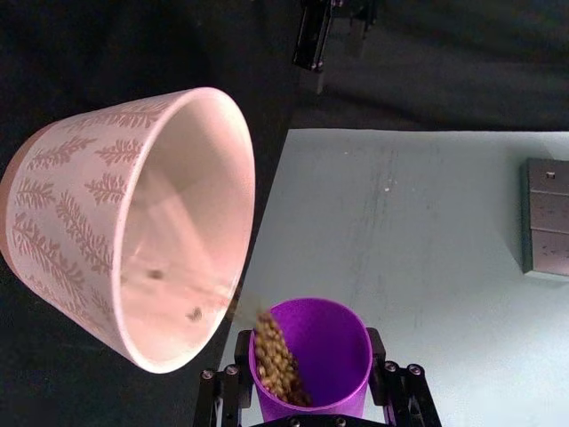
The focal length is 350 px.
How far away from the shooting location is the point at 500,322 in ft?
2.203

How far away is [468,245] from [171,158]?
704 millimetres

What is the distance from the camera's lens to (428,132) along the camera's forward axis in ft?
2.835

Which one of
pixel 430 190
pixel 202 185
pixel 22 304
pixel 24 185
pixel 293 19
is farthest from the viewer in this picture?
pixel 430 190

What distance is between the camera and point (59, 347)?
197mm

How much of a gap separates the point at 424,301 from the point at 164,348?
0.648m

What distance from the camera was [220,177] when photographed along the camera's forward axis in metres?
0.226

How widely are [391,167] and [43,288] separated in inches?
31.37

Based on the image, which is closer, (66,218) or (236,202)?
(66,218)

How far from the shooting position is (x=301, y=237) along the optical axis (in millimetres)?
803

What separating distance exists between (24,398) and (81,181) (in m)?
0.138

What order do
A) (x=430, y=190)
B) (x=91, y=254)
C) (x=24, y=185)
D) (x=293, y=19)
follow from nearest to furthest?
(x=91, y=254) < (x=24, y=185) < (x=293, y=19) < (x=430, y=190)

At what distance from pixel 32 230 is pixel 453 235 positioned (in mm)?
774

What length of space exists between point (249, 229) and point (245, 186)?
0.031 m

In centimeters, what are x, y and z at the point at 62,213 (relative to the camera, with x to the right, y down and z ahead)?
(-8.0, 0.0, 12.6)

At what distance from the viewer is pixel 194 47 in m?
0.276

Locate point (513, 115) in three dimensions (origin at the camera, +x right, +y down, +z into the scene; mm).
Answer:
(502, -217, 759)

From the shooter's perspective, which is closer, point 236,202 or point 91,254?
point 91,254

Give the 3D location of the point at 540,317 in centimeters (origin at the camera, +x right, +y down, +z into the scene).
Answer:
(49.3, 19.8, 66.7)

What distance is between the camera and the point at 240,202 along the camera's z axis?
23.4 cm

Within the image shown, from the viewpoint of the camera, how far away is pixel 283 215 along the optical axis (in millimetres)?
834

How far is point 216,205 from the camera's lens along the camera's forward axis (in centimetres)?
23.4

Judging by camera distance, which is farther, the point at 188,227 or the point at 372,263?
the point at 372,263
